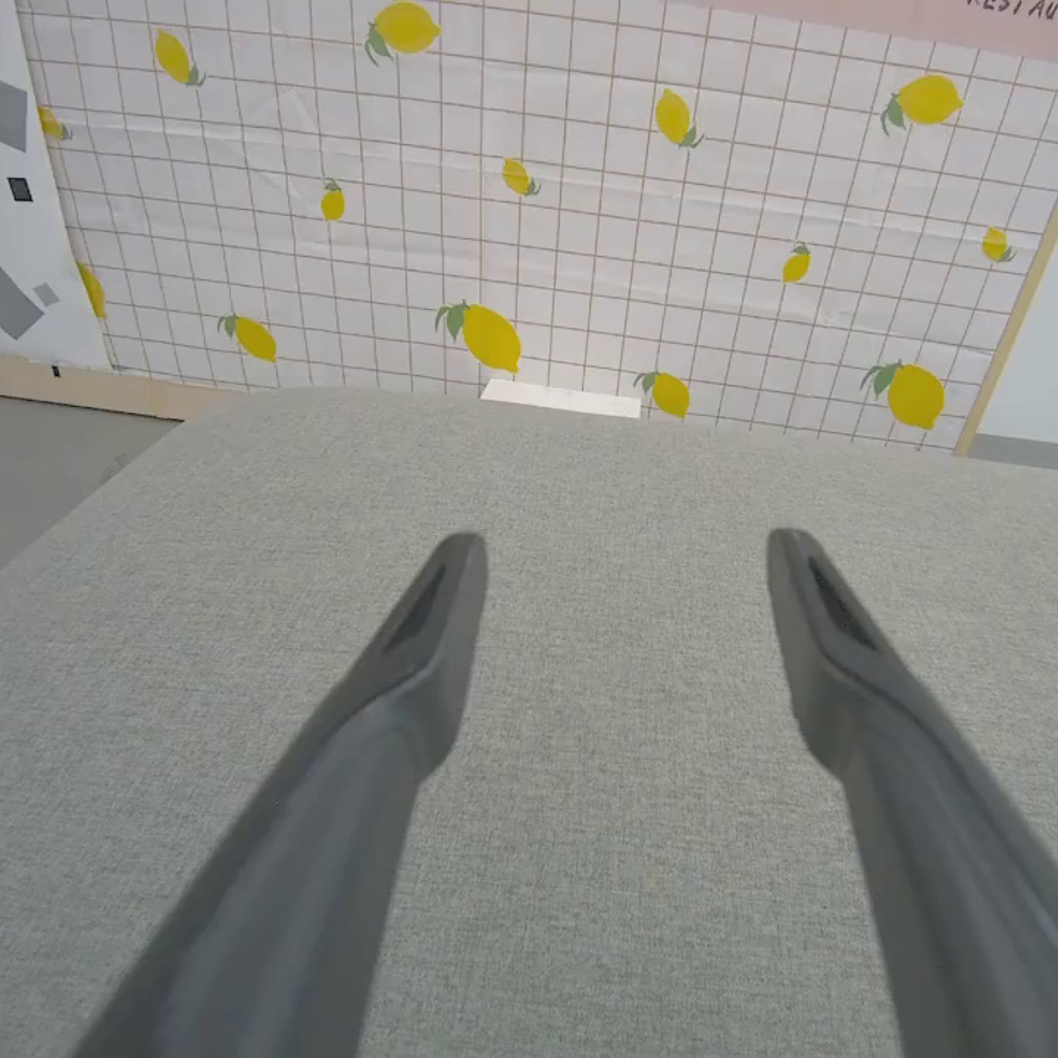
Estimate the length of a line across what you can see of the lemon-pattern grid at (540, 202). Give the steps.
Real span ~ 126.2 cm
Endpoints: (54, 161), (1036, 245)
Apparent span = sqrt((1036 - 54)**2 + (245 - 161)**2) = 986 px
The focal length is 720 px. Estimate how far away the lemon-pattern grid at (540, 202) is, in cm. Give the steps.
Depth = focal length * real span / apparent span = 720 * 126.2 / 986 = 92.2 cm
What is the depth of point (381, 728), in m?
0.075
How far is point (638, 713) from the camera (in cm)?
27.5
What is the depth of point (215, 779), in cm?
24.1
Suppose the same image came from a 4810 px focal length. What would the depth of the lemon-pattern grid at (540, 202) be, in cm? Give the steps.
Depth = focal length * real span / apparent span = 4810 * 126.2 / 986 = 615.6 cm
